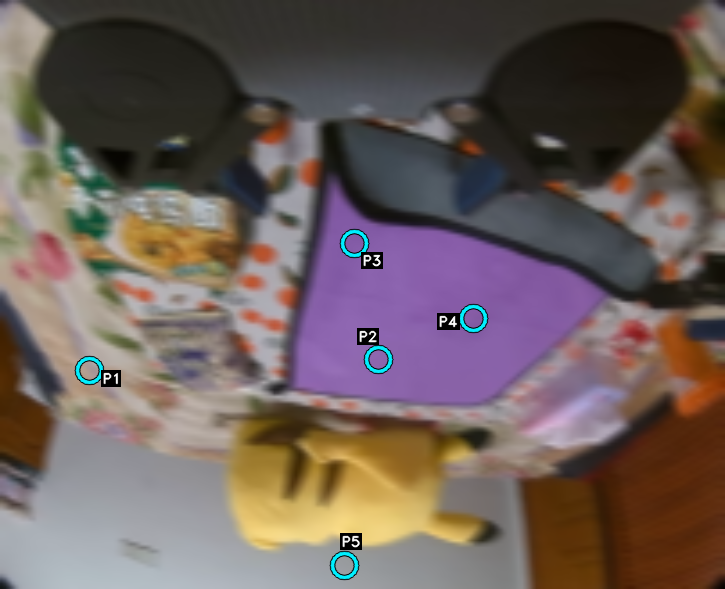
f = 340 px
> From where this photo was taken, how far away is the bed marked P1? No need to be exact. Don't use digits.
forty-six centimetres
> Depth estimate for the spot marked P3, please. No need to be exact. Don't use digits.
twenty-four centimetres
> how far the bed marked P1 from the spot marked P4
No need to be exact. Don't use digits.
sixty-four centimetres
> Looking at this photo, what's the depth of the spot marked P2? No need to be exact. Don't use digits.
thirty-six centimetres
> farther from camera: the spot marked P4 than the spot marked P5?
no
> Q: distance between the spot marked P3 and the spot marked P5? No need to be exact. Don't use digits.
one hundred sixty-one centimetres
